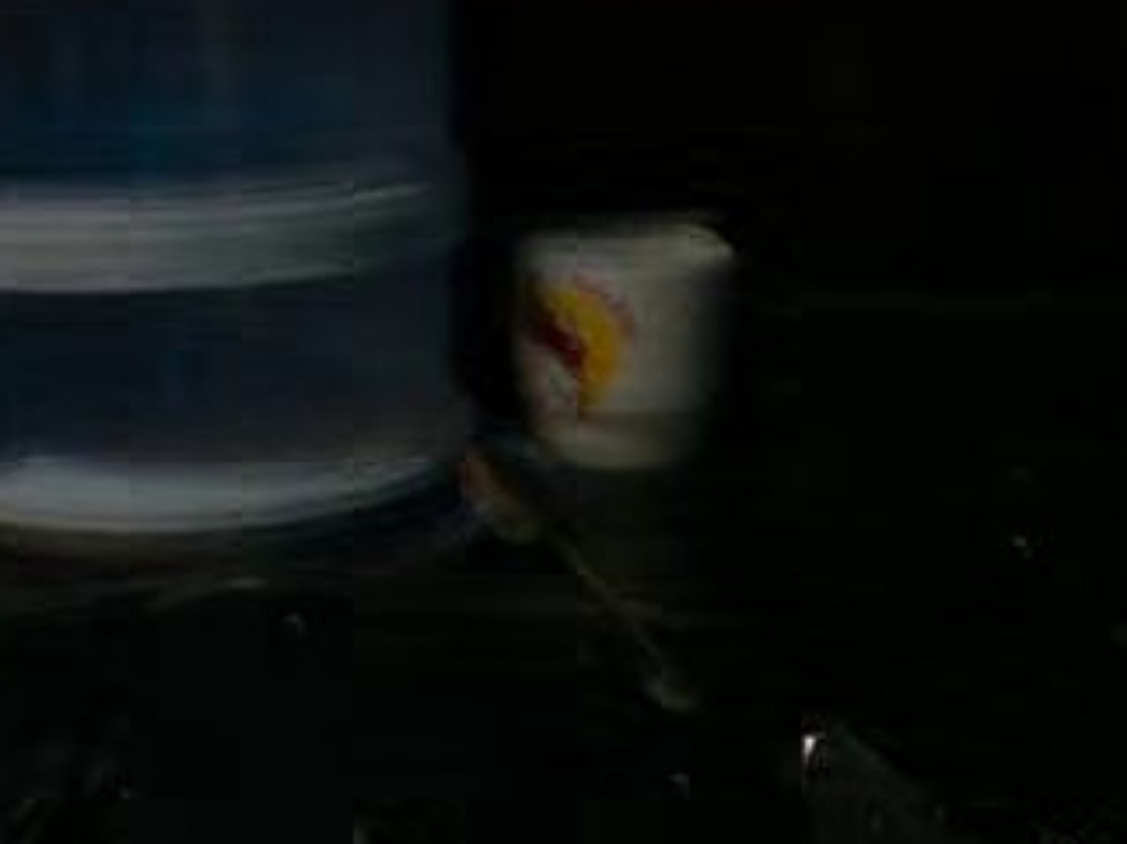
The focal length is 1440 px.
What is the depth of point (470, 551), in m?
0.499
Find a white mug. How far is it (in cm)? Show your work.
Position in the image: (621, 306)
Edge pixels: (624, 225), (624, 467)
Size in the image = 467 - 225 = 242 px
True size ≈ 10.3 cm
Depth = focal length * true size / size in the image = 1440 * 10.3 / 242 = 61.3 cm
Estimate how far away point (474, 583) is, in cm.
47.7
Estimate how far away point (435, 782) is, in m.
0.363
